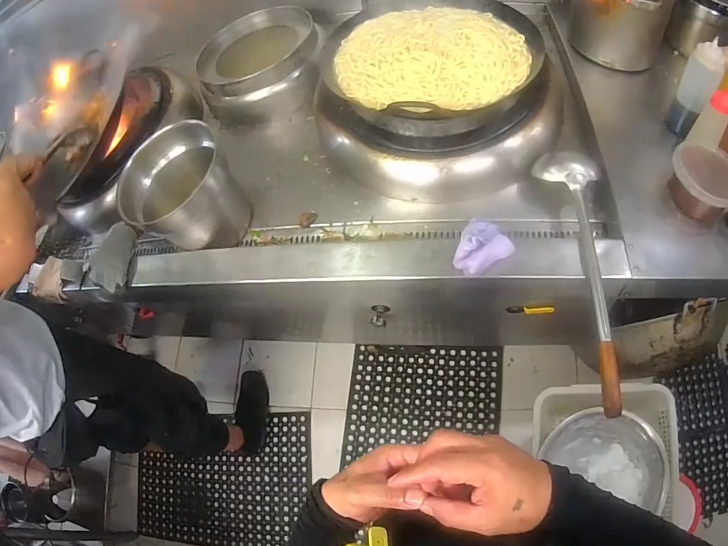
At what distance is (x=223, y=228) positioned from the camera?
870 millimetres

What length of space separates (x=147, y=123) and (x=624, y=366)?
4.521 feet

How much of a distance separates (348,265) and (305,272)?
8.3 cm

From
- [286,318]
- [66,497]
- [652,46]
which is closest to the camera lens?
[652,46]

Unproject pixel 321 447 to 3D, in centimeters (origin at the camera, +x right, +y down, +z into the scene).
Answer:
(-14.3, 56.5, 137.1)

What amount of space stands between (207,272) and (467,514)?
2.356 ft

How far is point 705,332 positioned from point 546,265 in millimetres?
555

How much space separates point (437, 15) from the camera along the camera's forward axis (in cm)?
84.6

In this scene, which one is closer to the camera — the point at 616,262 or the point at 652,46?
the point at 616,262

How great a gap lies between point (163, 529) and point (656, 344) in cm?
170.9

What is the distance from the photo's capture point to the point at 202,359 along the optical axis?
164.1cm

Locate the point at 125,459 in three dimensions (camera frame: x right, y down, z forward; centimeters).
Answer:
(-96.1, 71.0, 146.5)

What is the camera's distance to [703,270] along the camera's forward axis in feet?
2.082

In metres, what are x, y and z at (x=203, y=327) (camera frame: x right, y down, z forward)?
(-0.617, 0.202, 1.625)

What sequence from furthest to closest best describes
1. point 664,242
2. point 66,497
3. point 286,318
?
point 286,318, point 66,497, point 664,242

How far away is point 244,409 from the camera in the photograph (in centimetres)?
147.4

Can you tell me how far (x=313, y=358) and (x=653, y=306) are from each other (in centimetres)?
113.5

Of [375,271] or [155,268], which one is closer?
[375,271]

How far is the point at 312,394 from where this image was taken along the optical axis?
147.8cm

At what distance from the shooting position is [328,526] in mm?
379

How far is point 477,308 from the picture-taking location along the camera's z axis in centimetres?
144.2

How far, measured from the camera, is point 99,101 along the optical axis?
98.9cm

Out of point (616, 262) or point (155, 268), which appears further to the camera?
point (155, 268)
